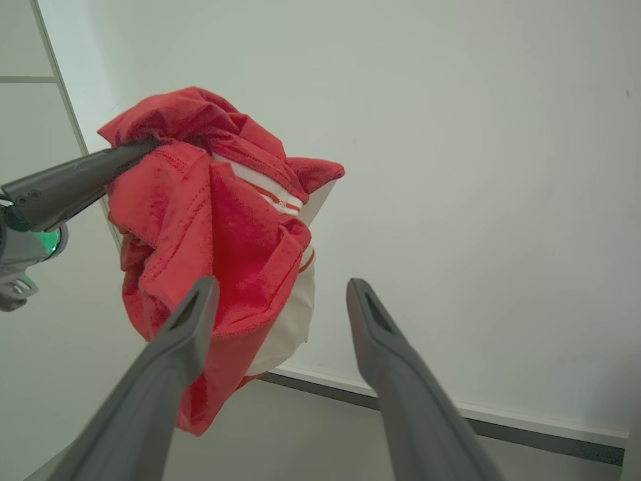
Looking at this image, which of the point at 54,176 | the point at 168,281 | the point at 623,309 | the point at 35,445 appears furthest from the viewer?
the point at 35,445

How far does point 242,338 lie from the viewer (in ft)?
0.432

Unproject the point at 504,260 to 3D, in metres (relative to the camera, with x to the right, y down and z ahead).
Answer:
(0.290, 0.032, 0.546)

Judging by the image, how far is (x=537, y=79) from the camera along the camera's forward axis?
0.455 metres

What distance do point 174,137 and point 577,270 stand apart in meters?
0.571

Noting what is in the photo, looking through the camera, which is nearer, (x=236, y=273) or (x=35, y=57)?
(x=236, y=273)

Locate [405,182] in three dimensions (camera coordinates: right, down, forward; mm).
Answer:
(140, -97, 578)

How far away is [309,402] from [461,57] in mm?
799

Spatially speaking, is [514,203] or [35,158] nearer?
[514,203]

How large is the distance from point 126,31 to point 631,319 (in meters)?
1.133

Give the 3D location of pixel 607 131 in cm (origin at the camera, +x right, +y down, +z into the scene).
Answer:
(35.6, -13.5, 43.9)

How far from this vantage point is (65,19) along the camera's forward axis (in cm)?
72.9

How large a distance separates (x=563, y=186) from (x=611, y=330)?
0.234 m

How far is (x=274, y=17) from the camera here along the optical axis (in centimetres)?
58.5

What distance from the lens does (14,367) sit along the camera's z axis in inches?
22.82

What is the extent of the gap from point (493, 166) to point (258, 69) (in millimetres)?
448

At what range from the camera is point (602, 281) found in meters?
0.493

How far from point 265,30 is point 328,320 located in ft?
1.976

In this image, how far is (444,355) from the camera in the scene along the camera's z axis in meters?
0.655

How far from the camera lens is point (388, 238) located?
62.5 cm

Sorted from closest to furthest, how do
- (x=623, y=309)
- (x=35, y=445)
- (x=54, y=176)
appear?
(x=54, y=176)
(x=623, y=309)
(x=35, y=445)

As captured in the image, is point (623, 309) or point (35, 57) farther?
point (35, 57)

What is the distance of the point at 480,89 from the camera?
0.487 meters
